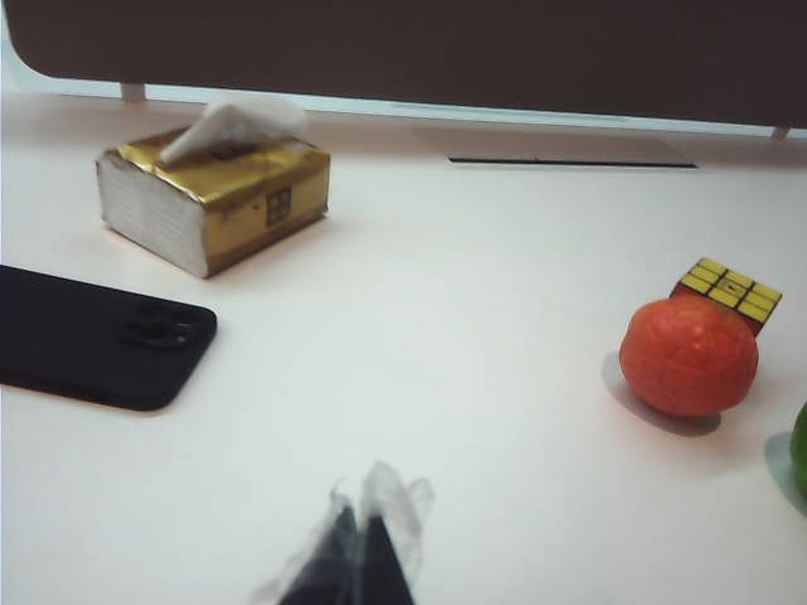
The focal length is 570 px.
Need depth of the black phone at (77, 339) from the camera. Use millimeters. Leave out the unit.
304

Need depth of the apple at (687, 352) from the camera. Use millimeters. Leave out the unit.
318

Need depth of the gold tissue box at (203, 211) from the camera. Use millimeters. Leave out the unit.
356

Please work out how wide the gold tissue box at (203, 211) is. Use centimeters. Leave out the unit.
9

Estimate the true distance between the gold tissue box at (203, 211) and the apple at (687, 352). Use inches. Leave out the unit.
12

